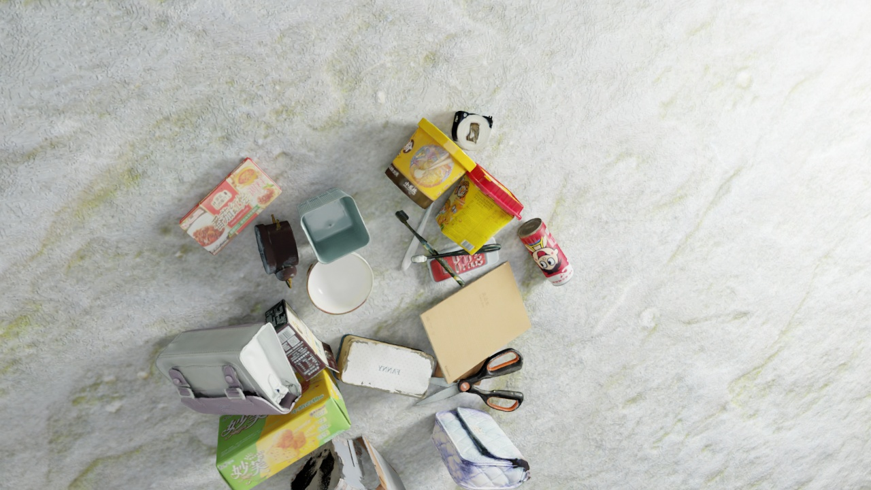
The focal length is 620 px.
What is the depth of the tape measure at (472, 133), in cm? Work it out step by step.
Edges: (451, 129), (491, 129)
Physical size ≈ 7.0 cm
Size in pixels = 491 - 451 = 40 px
Depth = focal length × physical size / size in pixels = 620 × 7.0 / 40 = 108.5 cm
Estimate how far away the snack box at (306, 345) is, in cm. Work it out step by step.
Edges: (279, 301), (320, 372)
Physical size ≈ 13.7 cm
Size in pixels = √((320 - 279)² + (372 - 301)²) = 82 px
Depth = focal length × physical size / size in pixels = 620 × 13.7 / 82 = 103.6 cm
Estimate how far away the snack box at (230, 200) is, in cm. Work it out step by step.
Edges: (195, 240), (266, 173)
Physical size ≈ 15.5 cm
Size in pixels = √((266 - 195)² + (240 - 173)²) = 98 px
Depth = focal length × physical size / size in pixels = 620 × 15.5 / 98 = 98.1 cm
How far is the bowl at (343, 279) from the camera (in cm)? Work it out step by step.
Edges: (306, 283), (373, 283)
Physical size ≈ 11.3 cm
Size in pixels = 373 - 306 = 67 px
Depth = focal length × physical size / size in pixels = 620 × 11.3 / 67 = 104.6 cm
